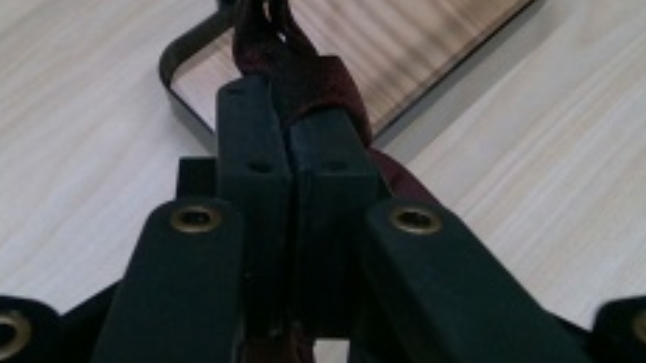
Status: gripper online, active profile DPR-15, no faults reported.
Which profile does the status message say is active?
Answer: The active profile is DPR-15.
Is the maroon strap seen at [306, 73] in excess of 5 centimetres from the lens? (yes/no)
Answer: yes
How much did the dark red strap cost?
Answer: Can't tell from the photo.
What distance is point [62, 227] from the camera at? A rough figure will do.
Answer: 27 centimetres
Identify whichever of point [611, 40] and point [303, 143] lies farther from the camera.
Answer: point [611, 40]
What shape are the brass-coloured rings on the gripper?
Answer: The brass-coloured rings are round.
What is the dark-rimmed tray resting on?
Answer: A pale wood-grain surface.
